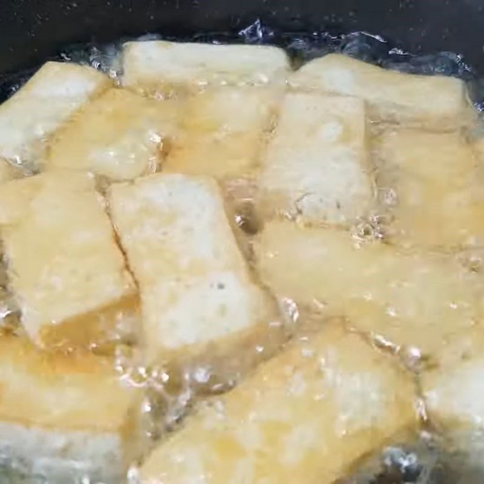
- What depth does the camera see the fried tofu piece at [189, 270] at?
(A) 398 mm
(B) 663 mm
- (A)
